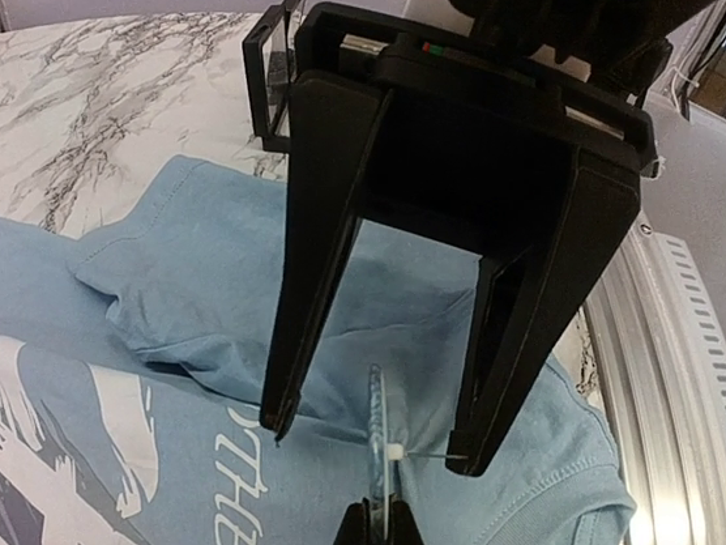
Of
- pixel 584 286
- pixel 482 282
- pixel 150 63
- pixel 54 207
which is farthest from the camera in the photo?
pixel 150 63

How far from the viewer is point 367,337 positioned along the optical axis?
0.620 ft

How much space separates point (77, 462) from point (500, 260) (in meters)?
0.165

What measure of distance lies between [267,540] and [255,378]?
65mm

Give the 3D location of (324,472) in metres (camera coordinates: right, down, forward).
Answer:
(-0.014, 0.072, 0.149)

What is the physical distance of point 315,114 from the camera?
0.093m

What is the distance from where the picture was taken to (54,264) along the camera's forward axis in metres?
0.206

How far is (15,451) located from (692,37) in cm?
77.3

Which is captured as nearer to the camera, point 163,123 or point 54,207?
point 54,207

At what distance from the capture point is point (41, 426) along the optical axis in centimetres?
13.2

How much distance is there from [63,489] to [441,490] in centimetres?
15.0

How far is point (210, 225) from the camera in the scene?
232mm

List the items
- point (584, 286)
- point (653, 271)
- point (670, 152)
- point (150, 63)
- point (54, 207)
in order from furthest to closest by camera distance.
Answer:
1. point (670, 152)
2. point (150, 63)
3. point (653, 271)
4. point (54, 207)
5. point (584, 286)

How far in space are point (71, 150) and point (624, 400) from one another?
1.299ft

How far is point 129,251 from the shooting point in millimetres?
211

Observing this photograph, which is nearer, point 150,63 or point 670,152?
point 150,63

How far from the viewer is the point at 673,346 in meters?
0.231

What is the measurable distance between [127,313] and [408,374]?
0.127 m

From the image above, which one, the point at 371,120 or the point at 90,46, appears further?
the point at 90,46

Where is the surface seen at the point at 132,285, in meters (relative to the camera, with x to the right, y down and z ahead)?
(-0.110, 0.005, 0.191)

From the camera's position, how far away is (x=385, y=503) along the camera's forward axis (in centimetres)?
8.7

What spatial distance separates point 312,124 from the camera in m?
0.093

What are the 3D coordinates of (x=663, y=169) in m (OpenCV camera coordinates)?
(0.300, -0.107, 0.364)
